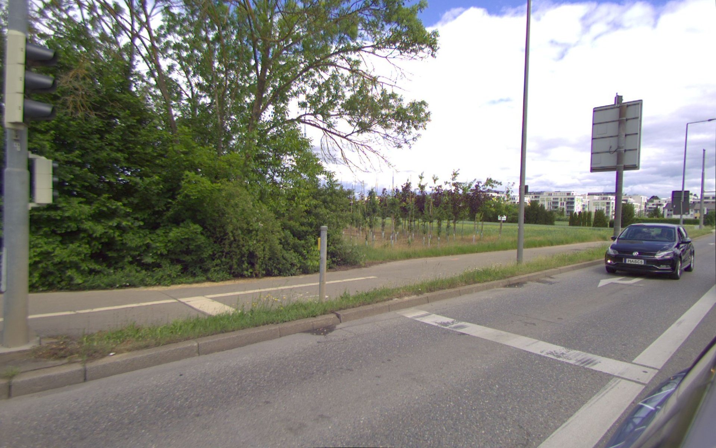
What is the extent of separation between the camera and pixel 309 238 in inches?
451

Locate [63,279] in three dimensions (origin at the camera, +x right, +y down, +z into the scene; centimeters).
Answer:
(-606, 120, 775)

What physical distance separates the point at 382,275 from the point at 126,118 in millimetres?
7697

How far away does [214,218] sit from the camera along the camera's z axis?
10208 mm

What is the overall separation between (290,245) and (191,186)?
3291 mm

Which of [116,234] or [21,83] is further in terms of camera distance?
[116,234]

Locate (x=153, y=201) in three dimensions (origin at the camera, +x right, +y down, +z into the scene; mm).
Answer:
(-4915, -434, 9125)

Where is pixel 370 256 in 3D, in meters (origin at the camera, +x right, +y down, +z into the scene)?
(0.72, 1.49, 15.64)

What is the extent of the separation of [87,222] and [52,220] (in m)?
0.81

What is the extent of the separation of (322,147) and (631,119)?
1627cm

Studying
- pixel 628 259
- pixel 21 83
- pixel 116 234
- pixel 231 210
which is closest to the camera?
pixel 21 83

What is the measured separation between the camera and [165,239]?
29.7ft

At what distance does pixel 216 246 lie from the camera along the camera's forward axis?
9.77 metres

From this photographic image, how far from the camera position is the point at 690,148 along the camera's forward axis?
33.3 meters

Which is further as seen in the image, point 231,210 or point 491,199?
point 491,199

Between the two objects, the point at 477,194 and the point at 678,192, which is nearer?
the point at 477,194

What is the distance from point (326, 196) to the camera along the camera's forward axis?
12864mm

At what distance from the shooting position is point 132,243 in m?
8.36

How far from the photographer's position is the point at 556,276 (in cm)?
966

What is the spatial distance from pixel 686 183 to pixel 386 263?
34.6 m

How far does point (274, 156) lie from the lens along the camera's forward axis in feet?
39.1

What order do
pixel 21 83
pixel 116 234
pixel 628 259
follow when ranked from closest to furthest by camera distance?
1. pixel 21 83
2. pixel 116 234
3. pixel 628 259

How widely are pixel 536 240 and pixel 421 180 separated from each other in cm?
1359
